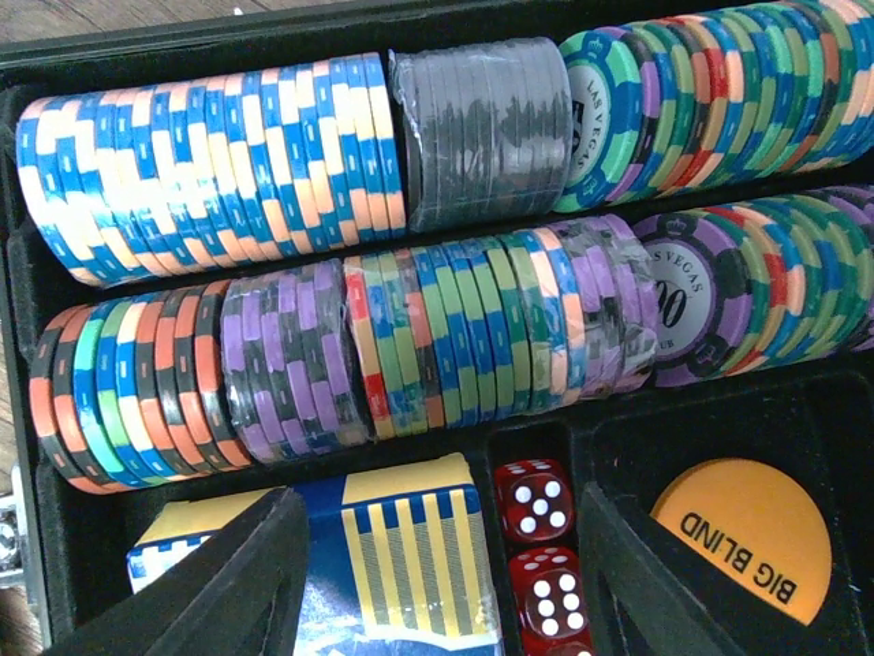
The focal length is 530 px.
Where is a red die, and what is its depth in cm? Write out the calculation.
Position in the image: (536, 498)
Edge pixels: (528, 461), (542, 540)
Span in pixels = sqrt((542 - 528)^2 + (540 - 461)^2) = 80 px
Actual span ≈ 1.8 cm
Distance = focal length * actual span / span in pixels = 530 * 1.8 / 80 = 11.9 cm
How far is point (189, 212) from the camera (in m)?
0.101
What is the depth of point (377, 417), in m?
0.102
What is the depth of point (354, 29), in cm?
11.6
